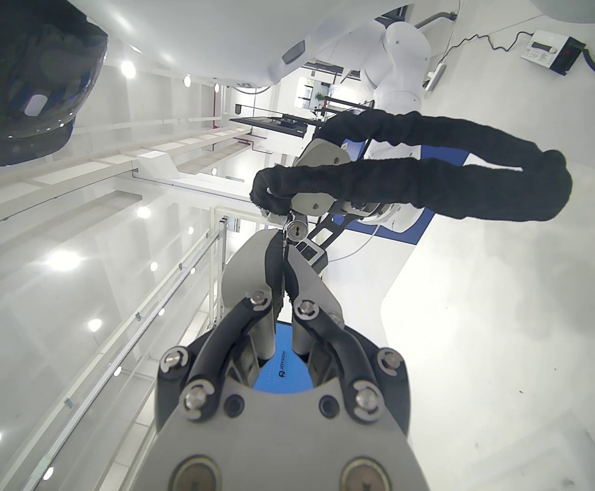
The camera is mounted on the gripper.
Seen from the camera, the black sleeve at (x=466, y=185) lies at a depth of 13.0 centimeters.
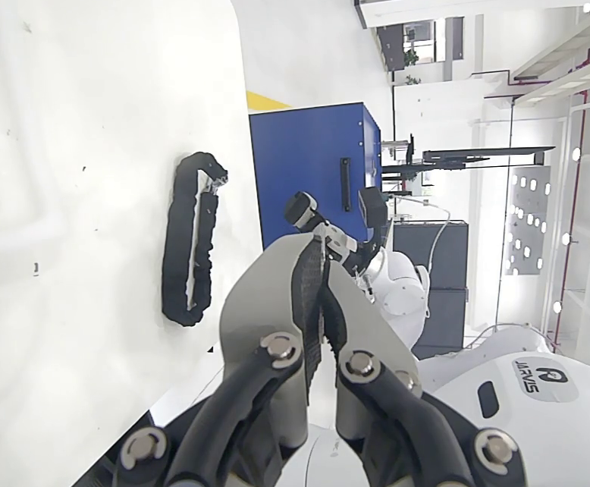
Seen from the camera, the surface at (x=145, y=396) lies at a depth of 44.9 centimeters.
